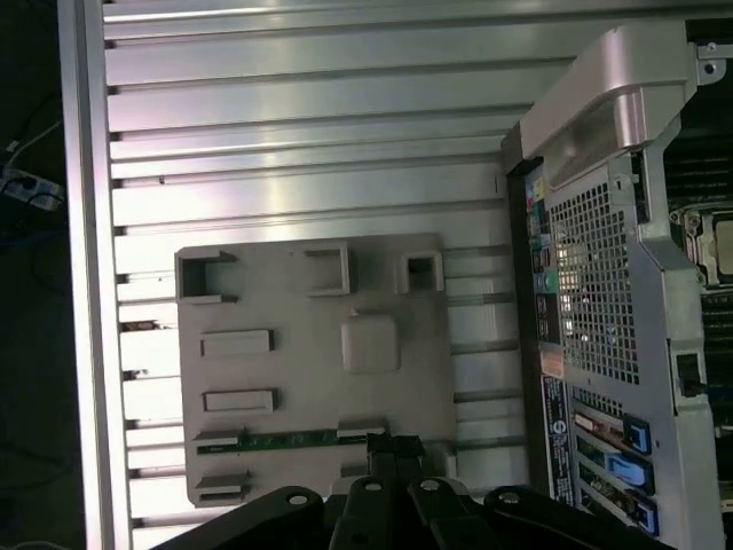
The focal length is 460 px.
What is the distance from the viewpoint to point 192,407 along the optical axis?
360mm

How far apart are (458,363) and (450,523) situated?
0.284m

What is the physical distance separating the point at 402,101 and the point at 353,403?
10.00 inches

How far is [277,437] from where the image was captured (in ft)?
1.156

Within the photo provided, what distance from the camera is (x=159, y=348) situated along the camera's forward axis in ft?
1.215

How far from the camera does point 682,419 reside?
0.207 m

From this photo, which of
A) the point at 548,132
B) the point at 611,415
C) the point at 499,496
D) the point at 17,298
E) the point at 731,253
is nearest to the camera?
the point at 499,496

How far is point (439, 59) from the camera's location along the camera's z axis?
383 millimetres

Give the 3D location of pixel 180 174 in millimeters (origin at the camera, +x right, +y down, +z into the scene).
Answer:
(-154, -89, 378)

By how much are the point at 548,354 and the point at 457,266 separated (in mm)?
98

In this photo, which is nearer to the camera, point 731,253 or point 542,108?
point 542,108

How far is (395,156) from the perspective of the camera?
38.0cm

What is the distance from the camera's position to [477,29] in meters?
0.385

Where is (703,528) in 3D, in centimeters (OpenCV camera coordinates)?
(15.4, 11.2, 20.4)

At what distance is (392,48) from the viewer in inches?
15.10

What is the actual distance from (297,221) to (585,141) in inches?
8.64

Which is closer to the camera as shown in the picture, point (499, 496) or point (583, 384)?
point (499, 496)

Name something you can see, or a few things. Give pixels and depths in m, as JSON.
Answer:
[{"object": "ram stick", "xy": [292, 438], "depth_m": 0.352}]
